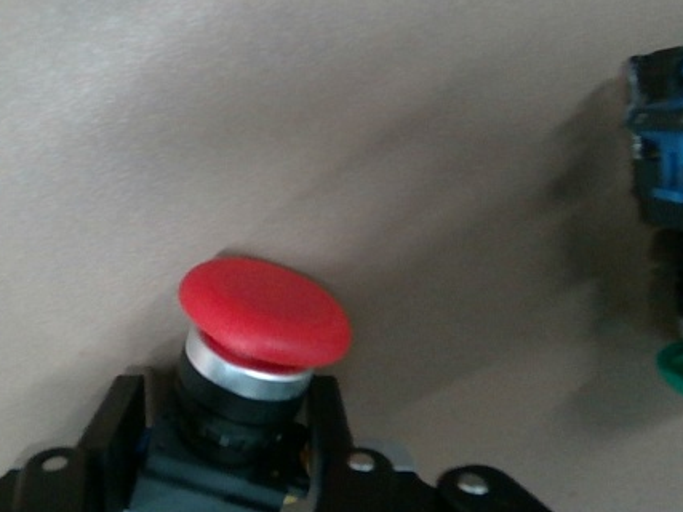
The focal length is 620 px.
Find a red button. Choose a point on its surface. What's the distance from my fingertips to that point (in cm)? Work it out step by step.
Where the fingertips would meet: pixel (223, 411), depth: about 16.4 cm
Red button: pixel (269, 317), depth: about 13.0 cm
Ahead = object depth - fingertip depth = 13.0 - 16.4 = -3.4 cm
Right of the fingertips: about 1.2 cm
Down from the fingertips: about -3.3 cm
Total distance = sqrt(ahead^2 + right^2 + down^2) = sqrt((-3.4)^2 + 1.2^2 + (-3.3)^2) = 4.9 cm
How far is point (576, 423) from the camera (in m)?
0.156
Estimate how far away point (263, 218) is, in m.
0.150
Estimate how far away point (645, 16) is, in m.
0.141
